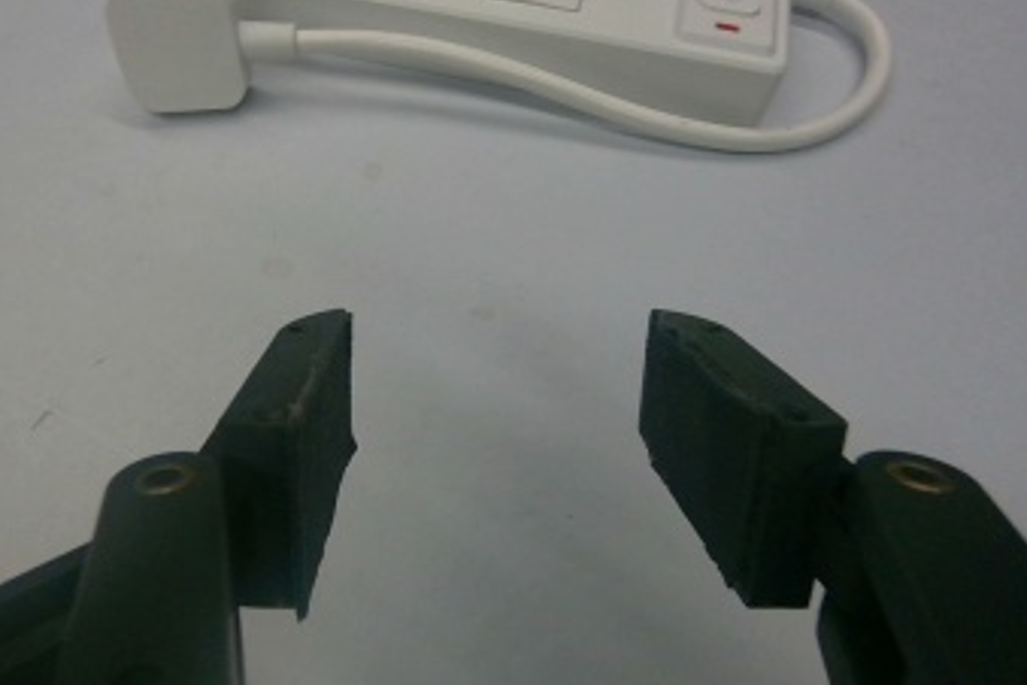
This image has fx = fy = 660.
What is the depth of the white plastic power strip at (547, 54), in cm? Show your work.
Actual size ≈ 24.1 cm
Edges: (119, 54), (889, 54)
Apparent size = 889 − 119 = 770 px
Depth = focal length × actual size ÷ apparent size = 660 × 24.1 ÷ 770 = 20.7 cm
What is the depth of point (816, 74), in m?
0.218
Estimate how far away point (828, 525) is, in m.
0.071
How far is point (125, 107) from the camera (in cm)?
21.4
